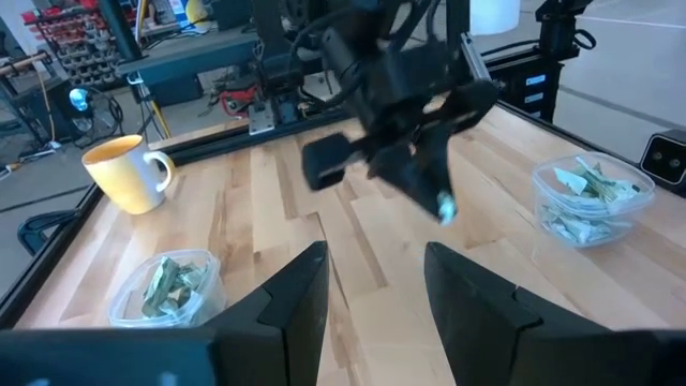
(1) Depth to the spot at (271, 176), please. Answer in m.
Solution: 0.560 m
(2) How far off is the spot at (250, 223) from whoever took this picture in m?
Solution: 0.463 m
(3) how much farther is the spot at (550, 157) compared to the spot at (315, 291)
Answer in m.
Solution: 0.379 m
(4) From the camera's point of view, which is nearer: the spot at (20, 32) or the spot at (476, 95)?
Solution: the spot at (476, 95)
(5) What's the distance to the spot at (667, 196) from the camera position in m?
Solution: 0.361 m
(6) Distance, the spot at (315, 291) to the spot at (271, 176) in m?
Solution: 0.496 m
